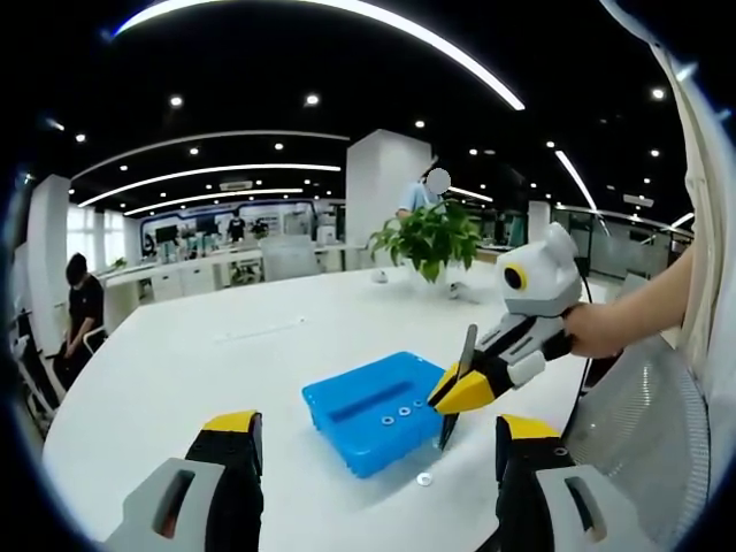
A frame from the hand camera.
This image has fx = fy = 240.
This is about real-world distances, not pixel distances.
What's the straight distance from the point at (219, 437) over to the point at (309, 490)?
17.0 cm
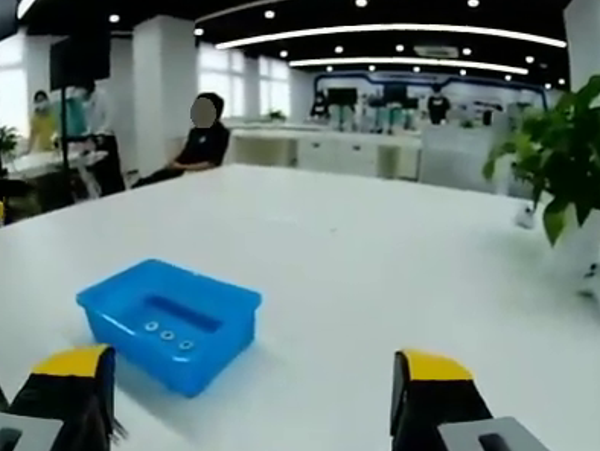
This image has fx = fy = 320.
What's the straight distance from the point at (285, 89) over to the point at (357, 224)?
565.4 cm
